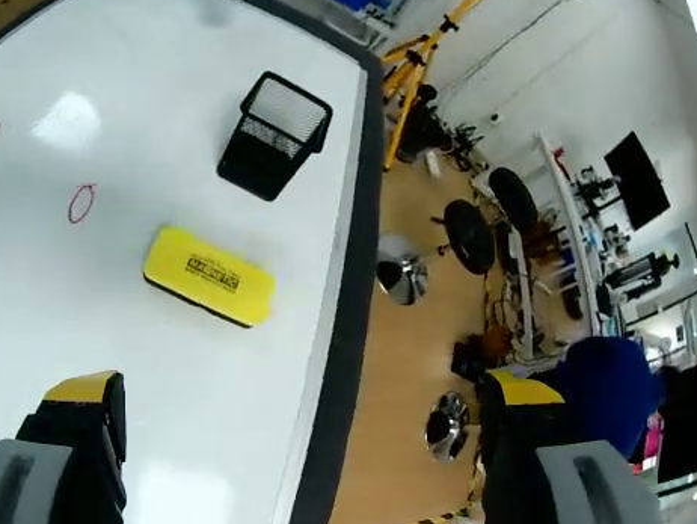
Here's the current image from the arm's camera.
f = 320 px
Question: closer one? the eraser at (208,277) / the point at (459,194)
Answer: eraser at (208,277)

